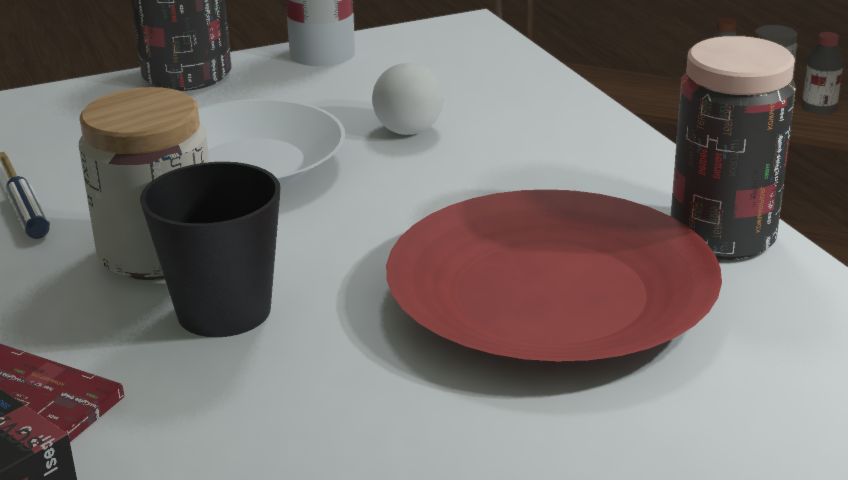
the spot at pixel (243,118) range from camera	106.6 cm.
the ball @ (407,98) depth estimate	102.9 cm.
the screwdriver @ (25,202) ↔ the jar @ (733,143) distance	48.9 cm.
estimated 3D distance, the plate @ (553,275) to the ball @ (407,98)	23.3 cm.
estimated depth of the spot at pixel (31,448)	64.3 cm.
distance to the spot at pixel (236,31) minus distance to the jar @ (733,143)	240.4 cm.
farther from lens, the screwdriver @ (25,202) or the spot at pixel (655,423)	The screwdriver @ (25,202).
